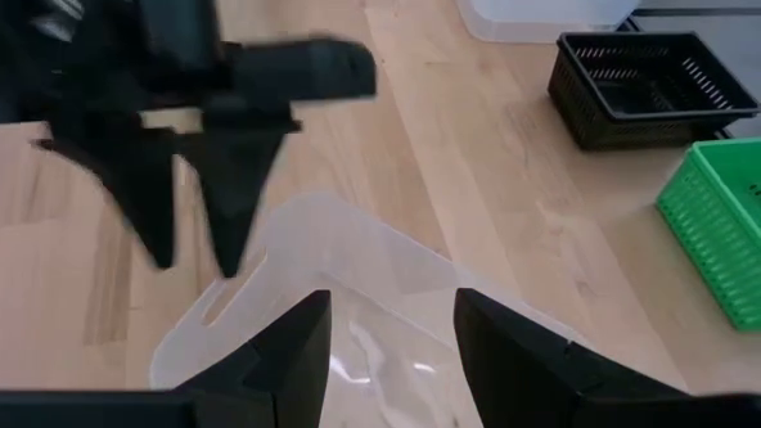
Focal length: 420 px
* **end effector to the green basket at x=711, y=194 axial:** 8.2 in
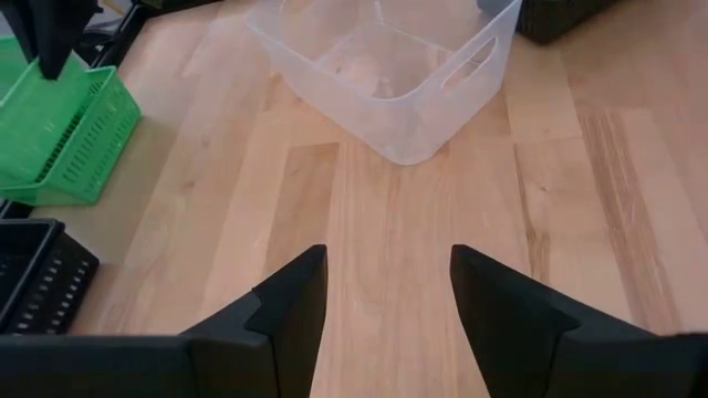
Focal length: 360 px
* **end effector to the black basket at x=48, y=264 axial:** 5.4 in
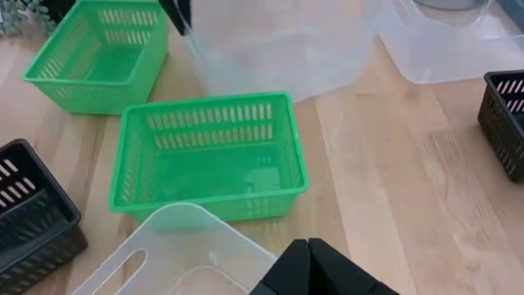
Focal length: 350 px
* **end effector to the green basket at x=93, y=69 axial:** 13.8 in
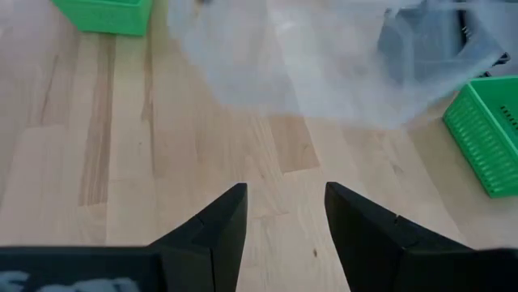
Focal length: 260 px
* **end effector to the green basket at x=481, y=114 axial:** 8.2 in
